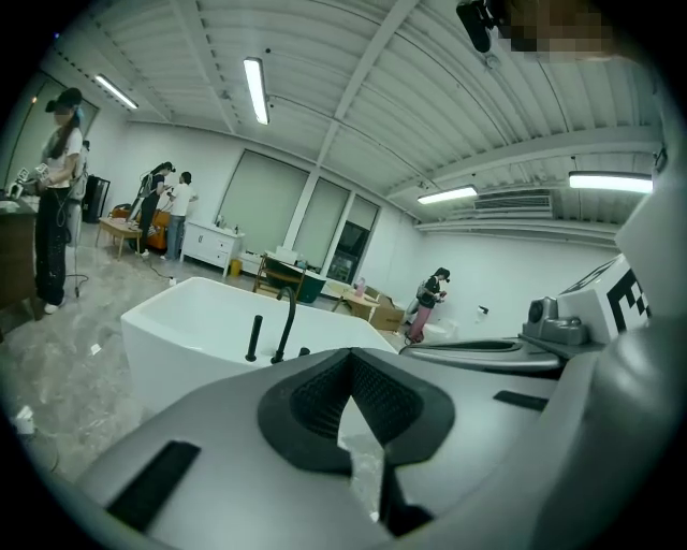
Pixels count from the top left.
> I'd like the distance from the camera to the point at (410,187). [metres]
2.675 m
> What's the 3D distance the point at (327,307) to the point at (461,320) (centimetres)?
262.9 cm
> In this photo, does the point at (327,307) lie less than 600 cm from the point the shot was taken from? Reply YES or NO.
YES
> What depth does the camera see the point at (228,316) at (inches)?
39.9 in
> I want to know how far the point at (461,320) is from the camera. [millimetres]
2697 mm
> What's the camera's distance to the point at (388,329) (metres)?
2.935 m
